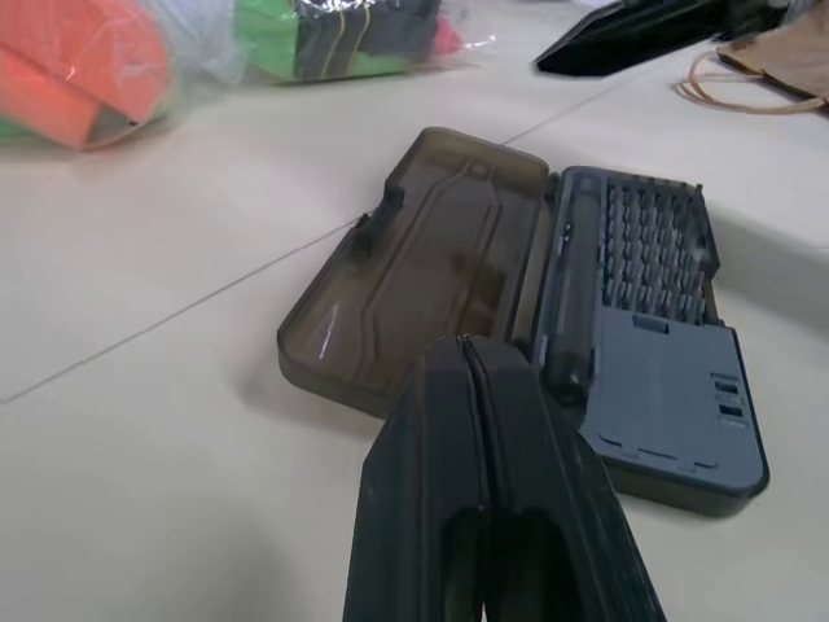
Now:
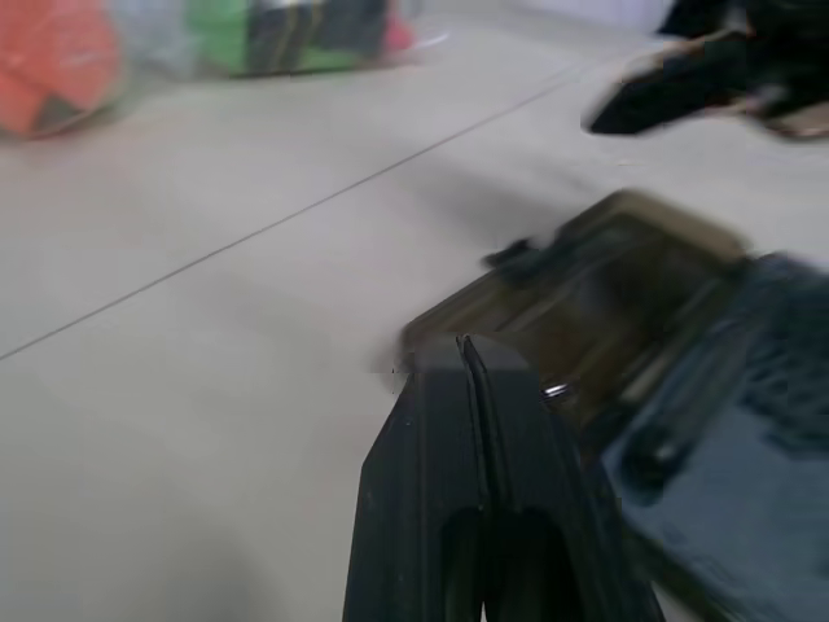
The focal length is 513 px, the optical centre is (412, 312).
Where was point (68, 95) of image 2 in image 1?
[121, 106]
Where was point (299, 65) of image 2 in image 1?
[350, 72]
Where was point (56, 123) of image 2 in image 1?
[109, 135]
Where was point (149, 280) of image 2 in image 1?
[203, 295]
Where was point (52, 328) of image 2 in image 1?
[104, 347]
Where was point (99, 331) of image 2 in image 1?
[151, 350]
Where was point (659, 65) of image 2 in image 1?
moved
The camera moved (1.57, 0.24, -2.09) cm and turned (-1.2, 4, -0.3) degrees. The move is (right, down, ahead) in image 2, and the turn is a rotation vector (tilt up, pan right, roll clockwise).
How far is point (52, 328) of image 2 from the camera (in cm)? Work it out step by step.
In image 1: (104, 347)
Lens distortion: small
Without the rotation = (104, 347) rotated by (1.2, -4, 0.3) degrees = (53, 336)
Shift in y = 336 − 328 = 8 px, too small to triangulate
Estimated depth ≈ 21.2 cm
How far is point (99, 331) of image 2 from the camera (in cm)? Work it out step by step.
In image 1: (151, 350)
Lens distortion: small
Without the rotation = (151, 350) rotated by (1.2, -4, 0.3) degrees = (104, 339)
Shift in y = 339 − 331 = 8 px, too small to triangulate
Estimated depth ≈ 21.3 cm
